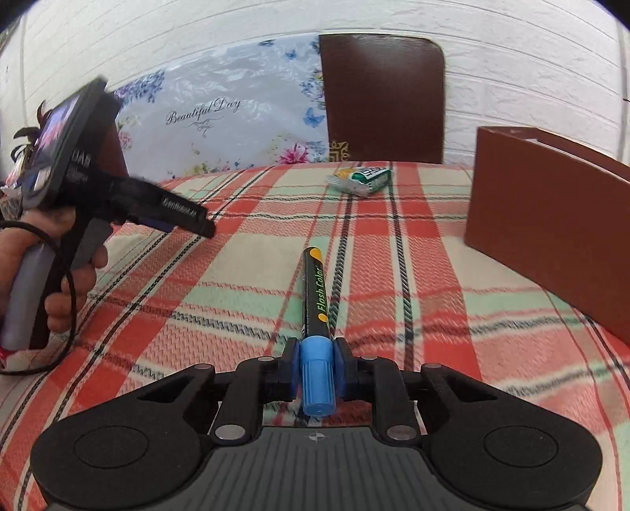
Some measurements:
**Question:** Does the photo show a brown box?
**Answer:** yes

**Question:** What's the range from the camera to the spot at pixel (291, 322)? [millimetres]
**Answer:** 178

**Question:** How far are the spot at pixel (283, 476) and the spot at pixel (486, 234) from each other? [millimetres]
**Answer:** 236

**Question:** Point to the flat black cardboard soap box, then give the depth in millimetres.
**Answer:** not found

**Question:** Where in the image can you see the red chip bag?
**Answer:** red chip bag not visible

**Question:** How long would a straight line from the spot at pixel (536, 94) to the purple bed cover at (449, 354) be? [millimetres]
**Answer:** not in frame

**Question:** Locate the black marker with one point.
**Answer:** (315, 291)

**Question:** Does this frame include the plaid blanket?
**Answer:** yes

